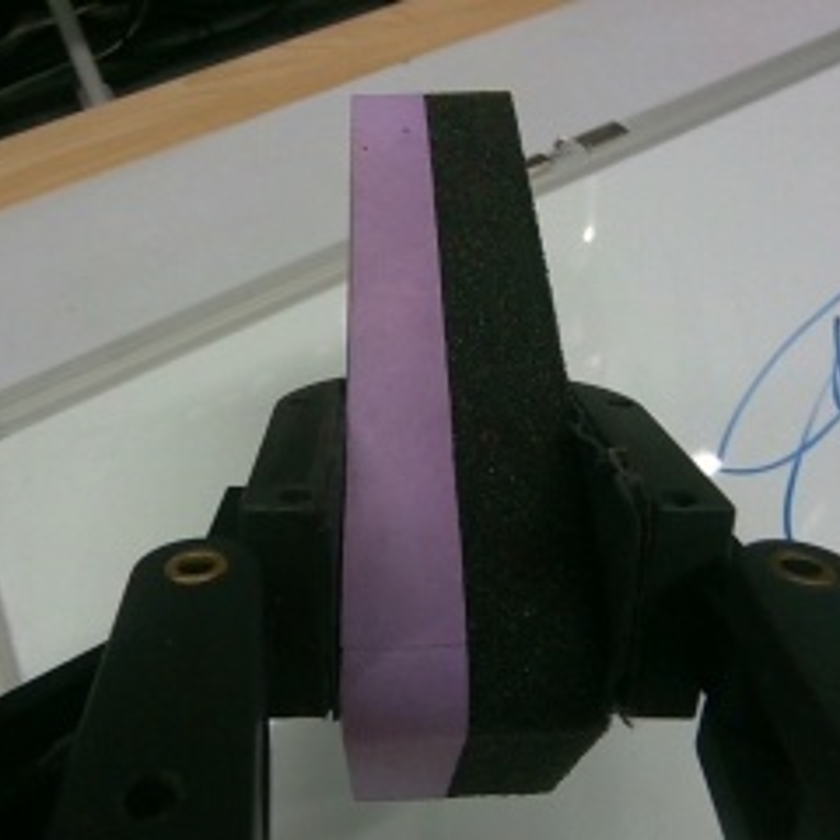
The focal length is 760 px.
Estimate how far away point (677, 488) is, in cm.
7.6
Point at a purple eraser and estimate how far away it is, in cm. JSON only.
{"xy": [404, 638], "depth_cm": 7.9}
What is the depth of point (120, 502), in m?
0.20
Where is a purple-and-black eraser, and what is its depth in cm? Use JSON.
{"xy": [470, 635], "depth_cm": 7.9}
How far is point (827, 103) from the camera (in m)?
0.28
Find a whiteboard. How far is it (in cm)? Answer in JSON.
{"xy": [838, 264], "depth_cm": 22.9}
